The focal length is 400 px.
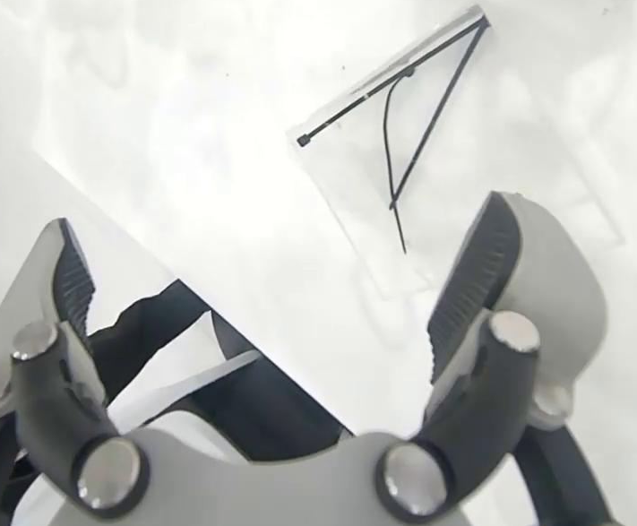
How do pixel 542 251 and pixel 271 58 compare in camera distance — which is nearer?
pixel 542 251

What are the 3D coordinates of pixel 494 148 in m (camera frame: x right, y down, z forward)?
(0.075, -0.051, 0.177)

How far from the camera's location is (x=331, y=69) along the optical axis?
191mm

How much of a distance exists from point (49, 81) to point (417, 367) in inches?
14.97

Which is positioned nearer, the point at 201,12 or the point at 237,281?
the point at 201,12

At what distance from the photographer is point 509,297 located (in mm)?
84

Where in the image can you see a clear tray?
[519,145]

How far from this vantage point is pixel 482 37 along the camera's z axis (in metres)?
0.158

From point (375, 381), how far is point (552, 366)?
198 millimetres

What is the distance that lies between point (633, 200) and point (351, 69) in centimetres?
12.5

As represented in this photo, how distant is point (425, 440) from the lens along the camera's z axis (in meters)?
0.073

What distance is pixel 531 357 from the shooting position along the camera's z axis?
7.8 centimetres

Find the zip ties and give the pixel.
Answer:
[431,129]

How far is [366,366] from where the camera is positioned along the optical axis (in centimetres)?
27.3

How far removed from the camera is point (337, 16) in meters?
0.177

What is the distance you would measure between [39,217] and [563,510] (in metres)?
2.608

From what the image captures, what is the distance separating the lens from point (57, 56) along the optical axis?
294 millimetres

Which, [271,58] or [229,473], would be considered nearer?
[229,473]

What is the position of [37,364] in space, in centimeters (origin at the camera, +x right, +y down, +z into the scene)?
(-5.3, 1.9, 7.2)
